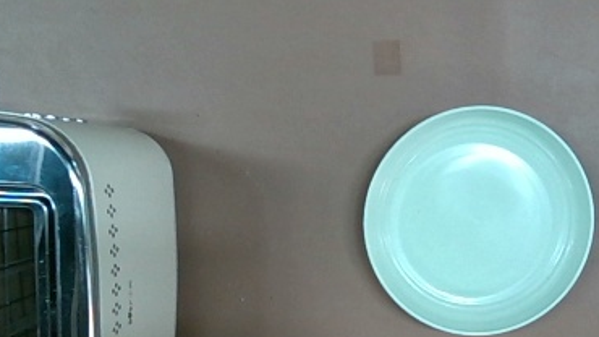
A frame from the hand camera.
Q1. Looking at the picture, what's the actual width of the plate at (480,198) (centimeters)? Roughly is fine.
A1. 20 centimeters, roughly.

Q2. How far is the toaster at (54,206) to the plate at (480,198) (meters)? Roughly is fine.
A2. It's about 0.33 meters.

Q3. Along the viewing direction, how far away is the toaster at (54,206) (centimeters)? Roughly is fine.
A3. Its depth is about 38 centimeters.

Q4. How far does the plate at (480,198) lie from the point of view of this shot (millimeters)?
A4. Maybe 554 millimeters.

